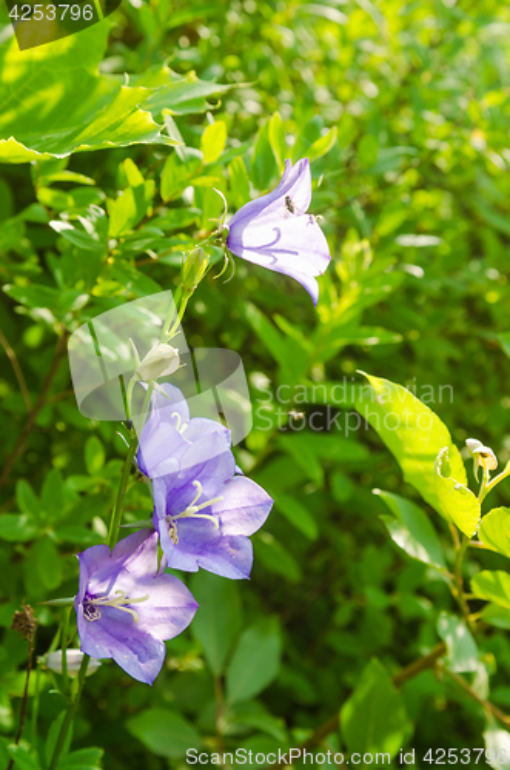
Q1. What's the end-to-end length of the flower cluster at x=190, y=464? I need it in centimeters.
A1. About 16.3 cm, I think.

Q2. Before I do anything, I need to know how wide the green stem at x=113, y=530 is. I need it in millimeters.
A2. About 3 mm.

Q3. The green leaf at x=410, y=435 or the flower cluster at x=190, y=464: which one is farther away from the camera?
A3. Looks like the green leaf.

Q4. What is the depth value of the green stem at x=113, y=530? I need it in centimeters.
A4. About 28.2 cm.

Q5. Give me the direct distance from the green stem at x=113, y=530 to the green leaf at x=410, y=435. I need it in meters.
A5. Estimated: 0.115 m.

